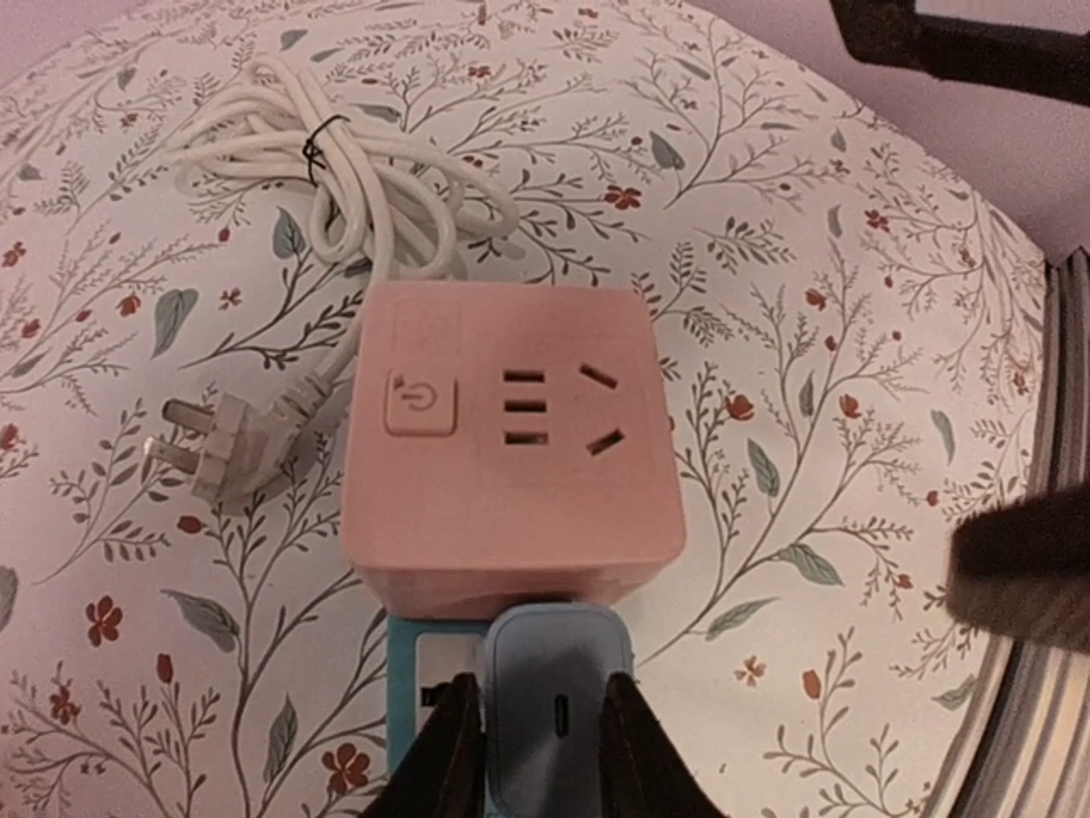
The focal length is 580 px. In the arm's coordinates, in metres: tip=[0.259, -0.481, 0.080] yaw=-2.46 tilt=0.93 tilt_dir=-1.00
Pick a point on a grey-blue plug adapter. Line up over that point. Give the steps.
Grey-blue plug adapter: at (549, 708)
Going straight down, the gripper lands at: (540, 702)
Error right in the image ≈ 0.002 m
Error up in the image ≈ -0.001 m
Image right, in the arm's axes = (cos(yaw), sin(yaw)) = (cos(-2.46), sin(-2.46)) = (-0.777, -0.630)
Image up, in the arm's axes = (-sin(yaw), cos(yaw)) = (0.630, -0.777)
Move = error right · image right + error up · image up = 0.002 · (-0.777, -0.630) + (-0.001) · (0.630, -0.777) = (-0.002, 0.000) m
Goal = tip + move = (0.259, -0.481) + (-0.002, 0.000) = (0.257, -0.481) m
Length of the move = √((-0.002)² + 0.000²) = 0.002 m
Lined up before moving (within 0.02 m)? 0.002 < 0.02, so yes
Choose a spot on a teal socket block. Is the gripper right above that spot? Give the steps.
Teal socket block: at (411, 670)
Going straight down, the gripper lands at: (540, 702)
Error right in the image ≈ -0.026 m
Error up in the image ≈ 0.006 m
Image right, in the arm's axes = (cos(yaw), sin(yaw)) = (cos(-2.46), sin(-2.46)) = (-0.777, -0.630)
Image up, in the arm's axes = (-sin(yaw), cos(yaw)) = (0.630, -0.777)
Move = error right · image right + error up · image up = -0.026 · (-0.777, -0.630) + 0.006 · (0.630, -0.777) = (0.024, 0.012) m
Goal = tip + move = (0.259, -0.481) + (0.024, 0.012) = (0.283, -0.469) m
Length of the move = √(0.024² + 0.012²) = 0.027 m
Lined up (within 0.02 m)? 0.027 ≥ 0.02, so no
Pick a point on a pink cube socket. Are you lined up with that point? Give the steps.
Pink cube socket: at (503, 443)
Going straight down, the gripper lands at: (540, 702)
Error right in the image ≈ -0.009 m
Error up in the image ≈ 0.043 m
Image right, in the arm's axes = (cos(yaw), sin(yaw)) = (cos(-2.46), sin(-2.46)) = (-0.777, -0.630)
Image up, in the arm's axes = (-sin(yaw), cos(yaw)) = (0.630, -0.777)
Move = error right · image right + error up · image up = -0.009 · (-0.777, -0.630) + 0.043 · (0.630, -0.777) = (0.034, -0.028) m
Goal = tip + move = (0.259, -0.481) + (0.034, -0.028) = (0.293, -0.509) m
Length of the move = √(0.034² + (-0.028)²) = 0.044 m
Lined up (within 0.02 m)? 0.044 ≥ 0.02, so no
